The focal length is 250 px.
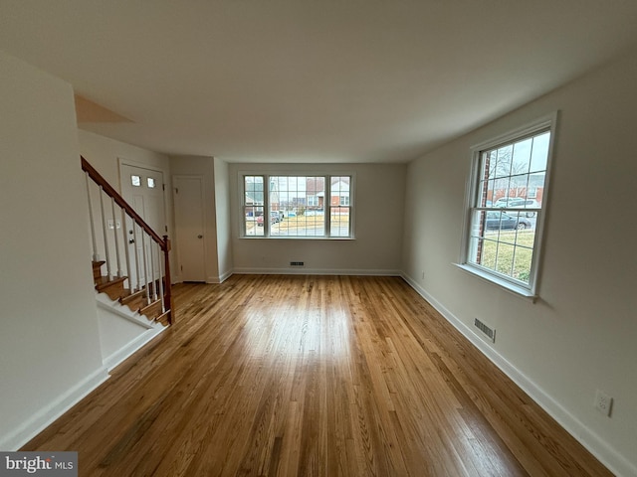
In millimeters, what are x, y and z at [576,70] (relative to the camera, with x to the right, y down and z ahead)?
(1582, -1033, 1538)

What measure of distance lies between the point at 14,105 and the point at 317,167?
412cm

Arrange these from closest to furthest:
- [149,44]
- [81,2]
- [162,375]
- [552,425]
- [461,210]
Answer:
[81,2]
[149,44]
[552,425]
[162,375]
[461,210]

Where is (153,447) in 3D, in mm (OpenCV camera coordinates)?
(-989, 1258, 1508)

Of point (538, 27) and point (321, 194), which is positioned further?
point (321, 194)

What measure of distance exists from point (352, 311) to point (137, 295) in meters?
2.55

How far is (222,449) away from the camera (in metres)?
1.50

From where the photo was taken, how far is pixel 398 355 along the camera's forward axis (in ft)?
8.15

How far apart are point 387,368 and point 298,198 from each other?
12.5 ft

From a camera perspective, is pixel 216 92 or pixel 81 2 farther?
pixel 216 92

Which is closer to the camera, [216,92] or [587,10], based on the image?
[587,10]

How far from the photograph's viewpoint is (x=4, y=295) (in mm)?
1438

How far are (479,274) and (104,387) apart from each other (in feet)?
11.6

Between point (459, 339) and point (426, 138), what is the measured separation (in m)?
2.44

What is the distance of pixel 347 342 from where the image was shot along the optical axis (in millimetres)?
2715

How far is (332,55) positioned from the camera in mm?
1435

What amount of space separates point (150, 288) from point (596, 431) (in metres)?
4.90

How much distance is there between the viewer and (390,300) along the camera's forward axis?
397 centimetres

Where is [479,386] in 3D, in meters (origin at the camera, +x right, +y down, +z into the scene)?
(1.32, 1.21, 2.05)

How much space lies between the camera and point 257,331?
2.95 meters

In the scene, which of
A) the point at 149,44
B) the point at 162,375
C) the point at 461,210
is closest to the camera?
the point at 149,44

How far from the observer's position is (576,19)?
1132 mm

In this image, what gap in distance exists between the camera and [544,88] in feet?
5.87
